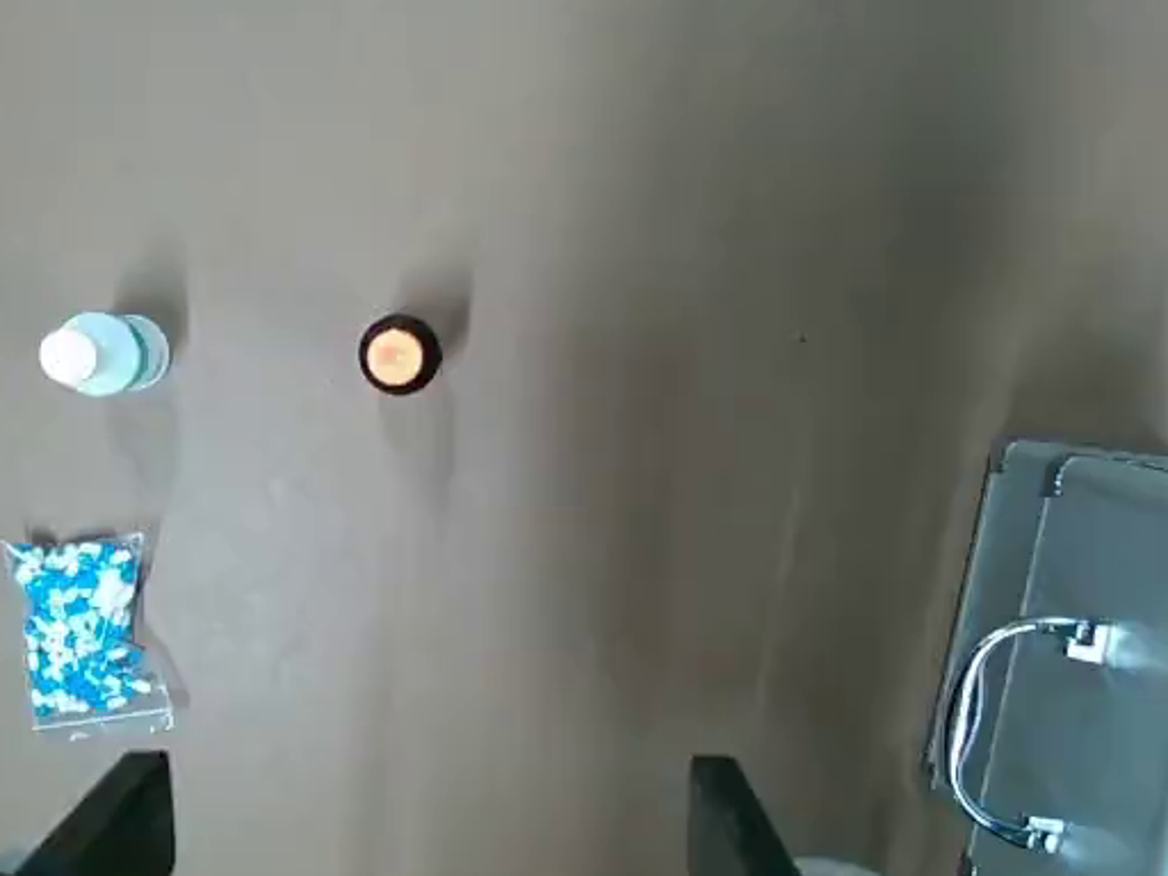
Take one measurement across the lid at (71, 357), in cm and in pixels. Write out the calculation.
Physical size ≈ 2.9 cm
Endpoints: (42, 343), (95, 369)
Apparent size = sqrt((95 - 42)^2 + (369 - 343)^2) = 59 px
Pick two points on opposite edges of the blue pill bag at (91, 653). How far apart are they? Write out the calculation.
Physical size ≈ 12.9 cm
Endpoints: (72, 541), (105, 727)
Apparent size = sqrt((105 - 72)^2 + (727 - 541)^2) = 189 px
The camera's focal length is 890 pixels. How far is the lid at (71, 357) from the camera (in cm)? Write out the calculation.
Distance from the camera = focal length * physical size / apparent size = 890 * 2.9 / 59 = 43.7 cm
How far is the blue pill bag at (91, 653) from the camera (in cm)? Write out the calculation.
Distance from the camera = focal length * physical size / apparent size = 890 * 12.9 / 189 = 60.7 cm
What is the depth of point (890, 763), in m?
0.613
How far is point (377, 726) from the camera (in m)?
0.597
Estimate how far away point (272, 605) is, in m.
0.581
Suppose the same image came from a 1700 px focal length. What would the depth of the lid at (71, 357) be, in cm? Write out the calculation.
Distance from the camera = focal length * physical size / apparent size = 1700 * 2.9 / 59 = 83.6 cm
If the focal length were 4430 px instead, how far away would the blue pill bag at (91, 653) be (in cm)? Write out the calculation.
Distance from the camera = focal length * physical size / apparent size = 4430 * 12.9 / 189 = 302.4 cm
